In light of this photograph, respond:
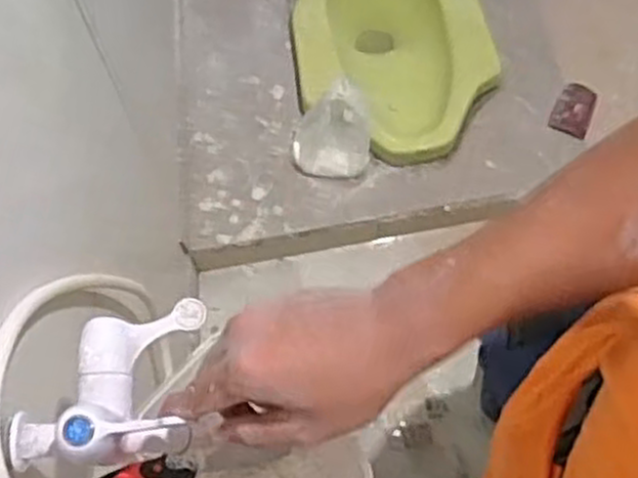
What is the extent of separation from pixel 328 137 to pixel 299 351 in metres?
1.052

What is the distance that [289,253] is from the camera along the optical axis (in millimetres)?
1450

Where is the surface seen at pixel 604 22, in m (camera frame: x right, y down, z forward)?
(0.538, -0.407, 1.592)

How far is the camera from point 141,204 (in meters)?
1.409

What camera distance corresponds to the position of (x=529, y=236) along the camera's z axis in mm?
421

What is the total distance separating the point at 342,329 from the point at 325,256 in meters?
1.050

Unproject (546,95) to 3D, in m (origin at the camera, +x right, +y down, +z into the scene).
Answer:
(0.410, -0.257, 1.514)

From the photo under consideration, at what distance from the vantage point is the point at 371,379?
1.375 ft

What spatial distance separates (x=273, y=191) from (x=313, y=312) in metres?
1.025

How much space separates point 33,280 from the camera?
1367mm

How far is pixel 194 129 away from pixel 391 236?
15.85 inches

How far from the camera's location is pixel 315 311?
1.385 feet

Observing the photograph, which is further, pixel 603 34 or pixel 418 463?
pixel 603 34

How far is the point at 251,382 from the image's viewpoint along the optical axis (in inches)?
16.32

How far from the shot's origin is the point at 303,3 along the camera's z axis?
5.020 ft

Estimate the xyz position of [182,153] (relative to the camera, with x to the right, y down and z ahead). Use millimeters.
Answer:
(-245, -149, 1442)

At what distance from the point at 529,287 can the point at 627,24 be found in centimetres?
133.7

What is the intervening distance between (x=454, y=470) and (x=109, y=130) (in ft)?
2.712

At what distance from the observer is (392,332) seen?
1.379 feet
